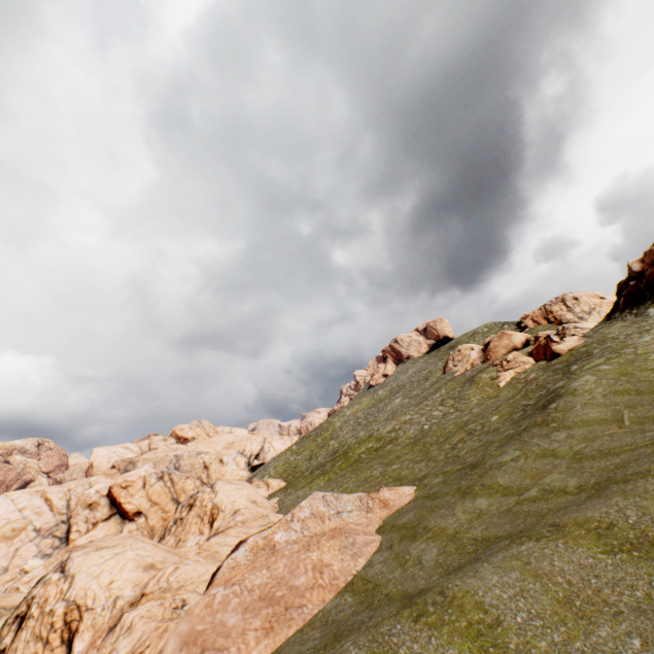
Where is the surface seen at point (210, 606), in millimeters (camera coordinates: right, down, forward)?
(-3455, 8308, 9741)

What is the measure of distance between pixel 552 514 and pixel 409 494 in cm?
1244

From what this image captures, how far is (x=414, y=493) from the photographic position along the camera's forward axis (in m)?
19.7

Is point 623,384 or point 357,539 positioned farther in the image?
point 623,384

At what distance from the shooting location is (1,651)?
18503 millimetres

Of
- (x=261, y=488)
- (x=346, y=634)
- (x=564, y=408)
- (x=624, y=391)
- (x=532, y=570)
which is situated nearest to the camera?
(x=532, y=570)

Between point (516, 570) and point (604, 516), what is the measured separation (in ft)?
7.40

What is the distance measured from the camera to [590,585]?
5295mm

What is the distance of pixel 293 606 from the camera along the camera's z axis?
9.96m

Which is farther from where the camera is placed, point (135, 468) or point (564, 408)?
point (135, 468)

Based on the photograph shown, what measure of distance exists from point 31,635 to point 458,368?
250ft

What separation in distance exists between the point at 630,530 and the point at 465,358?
76.7 m

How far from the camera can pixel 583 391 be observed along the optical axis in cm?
1845

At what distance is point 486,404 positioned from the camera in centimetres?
4193

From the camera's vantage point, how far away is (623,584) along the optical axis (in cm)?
509

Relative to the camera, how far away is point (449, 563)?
8.76m

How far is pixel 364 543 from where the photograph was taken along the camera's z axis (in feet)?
43.0

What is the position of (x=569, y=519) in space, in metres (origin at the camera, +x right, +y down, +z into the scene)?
(5.22, 4.17, 7.10)

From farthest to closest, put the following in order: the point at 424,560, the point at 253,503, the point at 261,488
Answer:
the point at 261,488, the point at 253,503, the point at 424,560

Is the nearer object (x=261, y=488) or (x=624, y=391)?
(x=624, y=391)

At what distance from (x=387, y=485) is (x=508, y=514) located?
17221 mm

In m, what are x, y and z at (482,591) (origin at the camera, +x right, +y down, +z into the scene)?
(2.73, 4.67, 5.78)

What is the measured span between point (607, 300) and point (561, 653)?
92.1 meters
